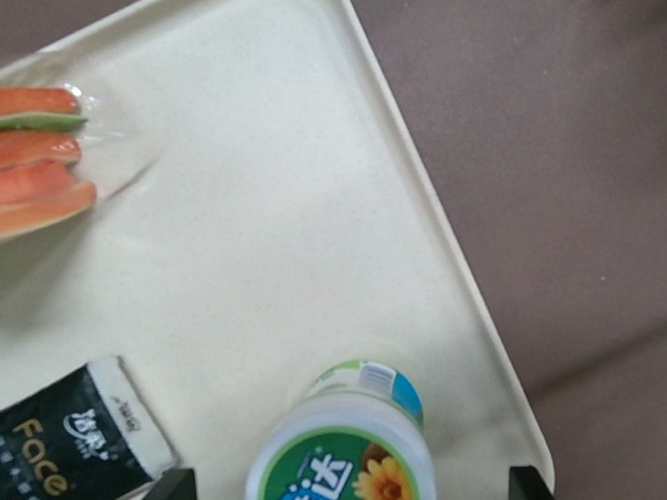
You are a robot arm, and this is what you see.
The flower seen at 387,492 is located 1.3 cm from the end effector's fingertips.
